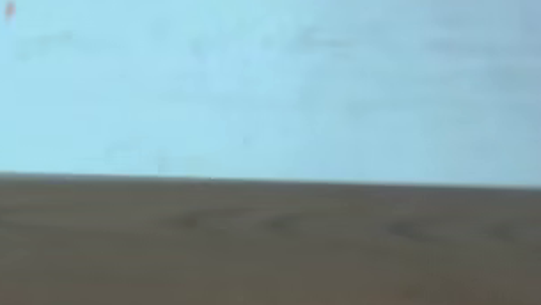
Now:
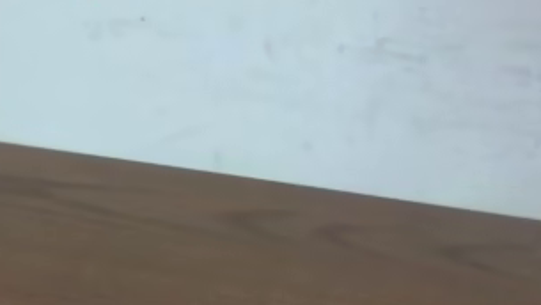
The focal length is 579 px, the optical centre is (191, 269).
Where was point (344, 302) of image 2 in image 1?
[298, 291]
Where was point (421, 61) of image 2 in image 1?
[347, 46]
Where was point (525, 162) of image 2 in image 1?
[460, 133]
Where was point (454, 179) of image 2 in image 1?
[395, 158]
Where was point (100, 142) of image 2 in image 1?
[43, 161]
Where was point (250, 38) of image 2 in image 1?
[179, 41]
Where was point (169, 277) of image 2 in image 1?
[123, 288]
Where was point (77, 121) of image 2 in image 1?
[17, 143]
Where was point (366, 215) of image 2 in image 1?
[313, 203]
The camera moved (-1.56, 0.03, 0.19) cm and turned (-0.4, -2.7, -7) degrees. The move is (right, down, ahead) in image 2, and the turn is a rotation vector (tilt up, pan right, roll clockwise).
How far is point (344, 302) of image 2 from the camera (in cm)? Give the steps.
Same point in image 1: (298, 291)
Lens distortion: small
Corrected for the turn = (298, 291) rotated by (0.4, 2.7, 7) degrees = (323, 302)
Shift in x = 323 − 344 = -21 px
Pixels from centre = 323 − 191 = 132 px
Depth = (focal length × move right − pixels from centre × move ahead) ÷ shift = (579 × (-1.56) − 132 × 0.19) ÷ (-21) = (-903.24 − 25.08) ÷ (-21) = -928.32 ÷ (-21) = 44.2 cm
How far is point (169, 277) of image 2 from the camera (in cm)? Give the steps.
Same point in image 1: (123, 288)
Lens distortion: small
Corrected for the turn = (123, 288) rotated by (0.4, 2.7, 7) degrees = (149, 277)
Shift in x = 149 − 169 = -20 px
Pixels from centre = 149 − 191 = -42 px
Depth = (focal length × move right − pixels from centre × move ahead) ÷ shift = (579 × (-1.56) − (-42) × 0.19) ÷ (-20) = (-903.24 − (-7.98)) ÷ (-20) = -895.26 ÷ (-20) = 44.8 cm
